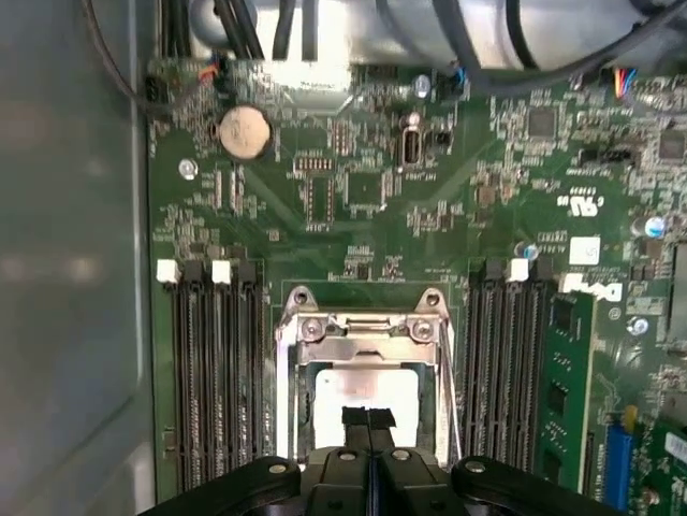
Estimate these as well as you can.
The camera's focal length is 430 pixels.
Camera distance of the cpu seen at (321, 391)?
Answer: 17.7 centimetres
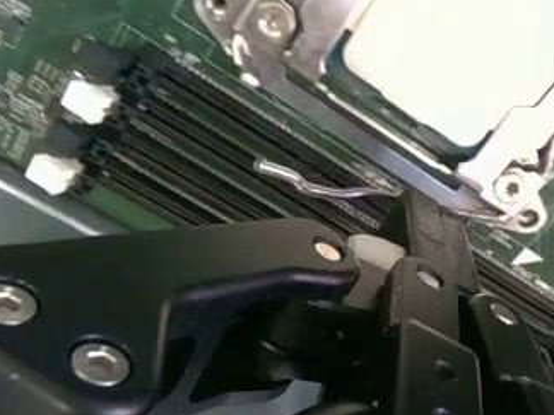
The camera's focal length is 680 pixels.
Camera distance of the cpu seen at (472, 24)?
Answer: 14.8 centimetres
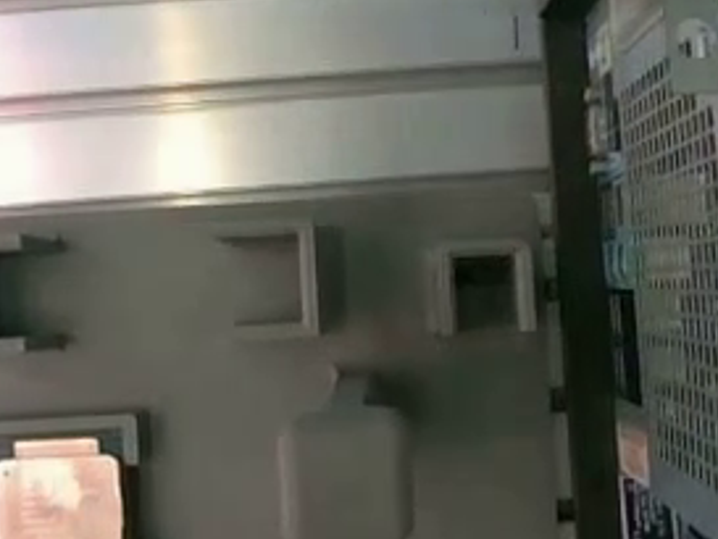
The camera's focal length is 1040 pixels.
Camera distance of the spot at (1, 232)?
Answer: 34.4 centimetres
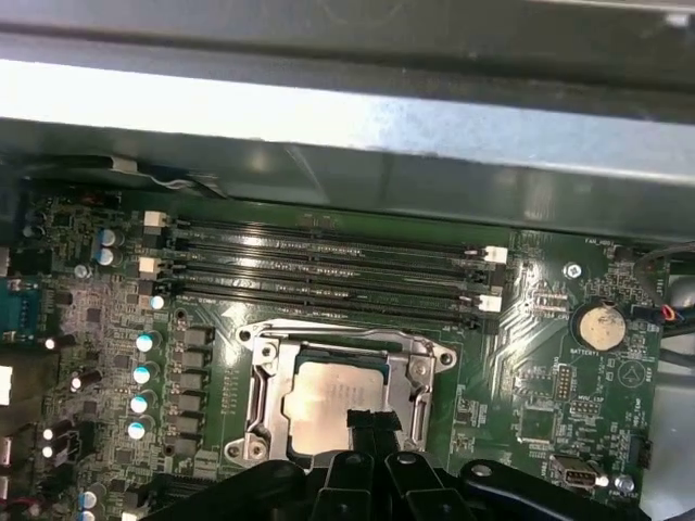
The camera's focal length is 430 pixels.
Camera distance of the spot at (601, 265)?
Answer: 19.6 centimetres
